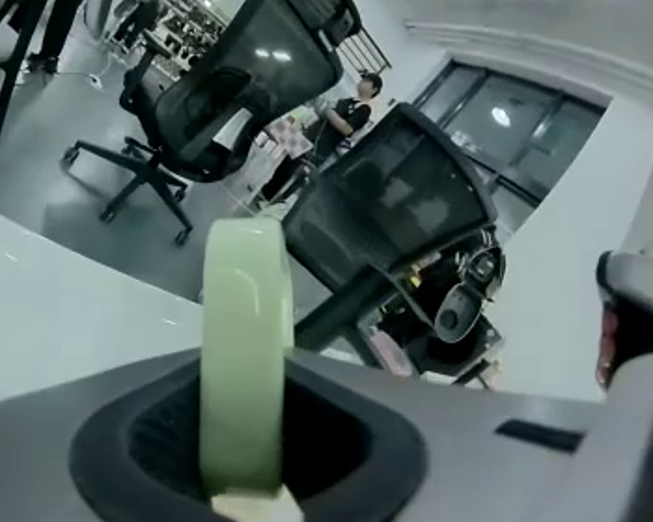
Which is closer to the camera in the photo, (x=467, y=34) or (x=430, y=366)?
(x=430, y=366)

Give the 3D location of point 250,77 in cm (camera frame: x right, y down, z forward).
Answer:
(-22.7, -62.4, 80.5)

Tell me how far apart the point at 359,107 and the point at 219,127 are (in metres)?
1.74

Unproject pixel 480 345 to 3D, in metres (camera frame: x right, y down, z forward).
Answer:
(1.523, 0.845, 2.799)

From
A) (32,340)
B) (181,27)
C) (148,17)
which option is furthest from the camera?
(181,27)

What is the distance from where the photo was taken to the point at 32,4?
208mm

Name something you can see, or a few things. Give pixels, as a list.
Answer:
- soap dish (247, 343)

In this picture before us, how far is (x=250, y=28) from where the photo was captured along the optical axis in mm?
640

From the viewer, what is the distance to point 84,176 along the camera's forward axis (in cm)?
84.4

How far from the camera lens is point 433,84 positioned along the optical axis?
5.44 metres

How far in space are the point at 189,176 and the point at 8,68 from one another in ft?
2.34

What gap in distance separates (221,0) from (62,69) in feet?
13.96

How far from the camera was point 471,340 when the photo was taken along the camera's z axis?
112.43 inches

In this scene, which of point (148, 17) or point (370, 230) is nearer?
point (370, 230)

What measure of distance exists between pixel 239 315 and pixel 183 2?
612.7 centimetres

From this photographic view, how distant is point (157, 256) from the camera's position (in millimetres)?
976

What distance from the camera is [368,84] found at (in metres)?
2.15

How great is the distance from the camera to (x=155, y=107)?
0.69m
